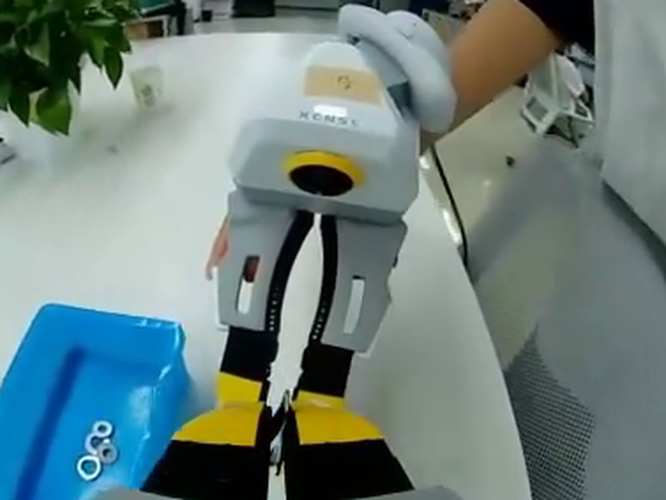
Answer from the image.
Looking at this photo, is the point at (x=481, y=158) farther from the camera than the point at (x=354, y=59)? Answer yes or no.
yes
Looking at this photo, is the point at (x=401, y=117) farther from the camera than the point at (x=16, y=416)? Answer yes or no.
no
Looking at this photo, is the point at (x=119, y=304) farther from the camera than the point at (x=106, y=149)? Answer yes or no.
no
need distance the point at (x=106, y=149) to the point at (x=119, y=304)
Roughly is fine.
14 inches
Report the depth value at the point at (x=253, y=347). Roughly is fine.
6 inches
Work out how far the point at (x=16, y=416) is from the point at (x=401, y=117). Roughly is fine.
11 inches
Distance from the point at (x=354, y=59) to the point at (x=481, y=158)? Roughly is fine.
101 inches
